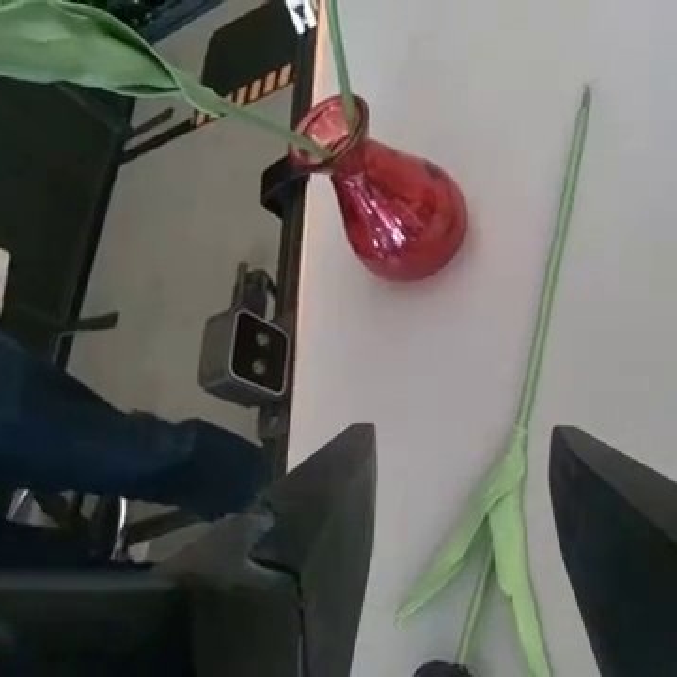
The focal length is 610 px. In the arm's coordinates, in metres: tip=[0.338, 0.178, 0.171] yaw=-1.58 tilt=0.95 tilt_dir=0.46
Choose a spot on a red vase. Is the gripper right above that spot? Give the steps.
Red vase: at (393, 204)
Where the gripper would land: (671, 550)
Offset right in the image ≈ -0.095 m
Offset up in the image ≈ 0.170 m
Image right, in the arm's axes = (cos(yaw), sin(yaw)) = (cos(-1.58), sin(-1.58)) = (-0.009, -1.000)
Image up, in the arm's axes = (-sin(yaw), cos(yaw)) = (1.000, -0.009)
Move = offset right · image right + offset up · image up = -0.095 · (-0.009, -1.000) + 0.170 · (1.000, -0.009) = (0.171, 0.093) m
Target = tip + move = (0.338, 0.178) + (0.171, 0.093) = (0.509, 0.271) m
Length of the move = √(0.171² + 0.093²) = 0.195 m
Lined up (within 0.02 m)? 0.195 ≥ 0.02, so no
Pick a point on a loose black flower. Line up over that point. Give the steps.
Loose black flower: at (531, 403)
Where the gripper would land: (671, 550)
Offset right in the image ≈ -0.052 m
Offset up in the image ≈ 0.072 m
Image right, in the arm's axes = (cos(yaw), sin(yaw)) = (cos(-1.58), sin(-1.58)) = (-0.009, -1.000)
Image up, in the arm's axes = (-sin(yaw), cos(yaw)) = (1.000, -0.009)
Move = offset right · image right + offset up · image up = -0.052 · (-0.009, -1.000) + 0.072 · (1.000, -0.009) = (0.072, 0.051) m
Target = tip + move = (0.338, 0.178) + (0.072, 0.051) = (0.410, 0.229) m
Length of the move = √(0.072² + 0.051²) = 0.088 m
Lined up to begin with (within 0.02 m)? 0.088 ≥ 0.02, so no
